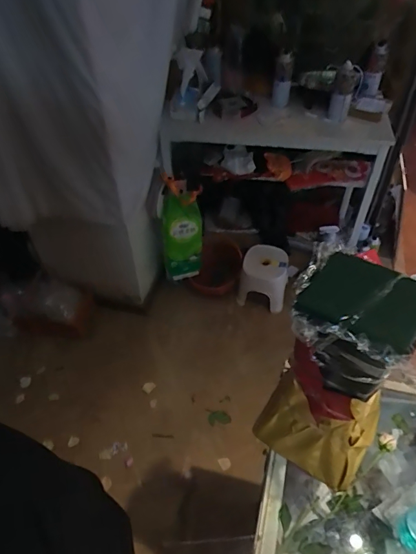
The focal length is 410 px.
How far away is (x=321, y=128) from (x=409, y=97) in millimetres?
440

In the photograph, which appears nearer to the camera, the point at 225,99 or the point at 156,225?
the point at 225,99

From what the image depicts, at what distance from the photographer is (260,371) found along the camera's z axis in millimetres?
1596

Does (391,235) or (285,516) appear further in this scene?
(391,235)

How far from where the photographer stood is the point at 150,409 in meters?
1.55

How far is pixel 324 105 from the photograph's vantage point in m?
1.44

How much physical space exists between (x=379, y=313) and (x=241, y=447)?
114.3 cm

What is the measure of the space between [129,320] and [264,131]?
38.02 inches

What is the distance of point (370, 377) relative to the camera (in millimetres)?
432

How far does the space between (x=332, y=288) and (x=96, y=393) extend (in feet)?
4.46

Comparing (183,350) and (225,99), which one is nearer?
(225,99)

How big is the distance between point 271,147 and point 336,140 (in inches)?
8.98

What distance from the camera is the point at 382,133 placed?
1.38 metres

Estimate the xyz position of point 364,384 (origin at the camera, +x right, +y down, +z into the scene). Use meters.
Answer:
(0.170, 0.117, 0.444)

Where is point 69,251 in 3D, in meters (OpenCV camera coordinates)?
(-0.583, -0.107, 1.724)

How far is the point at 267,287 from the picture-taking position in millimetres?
1763

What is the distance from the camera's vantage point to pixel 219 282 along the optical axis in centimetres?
186.5

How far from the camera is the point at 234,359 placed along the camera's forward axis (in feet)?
5.46

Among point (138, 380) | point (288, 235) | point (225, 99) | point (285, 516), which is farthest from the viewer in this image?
point (288, 235)

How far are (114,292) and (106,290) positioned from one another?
38mm

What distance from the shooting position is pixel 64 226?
166.5 centimetres

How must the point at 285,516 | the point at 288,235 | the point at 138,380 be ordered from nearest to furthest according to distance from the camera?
the point at 285,516 < the point at 138,380 < the point at 288,235

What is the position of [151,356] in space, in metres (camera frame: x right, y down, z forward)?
(-0.235, 0.331, 1.699)
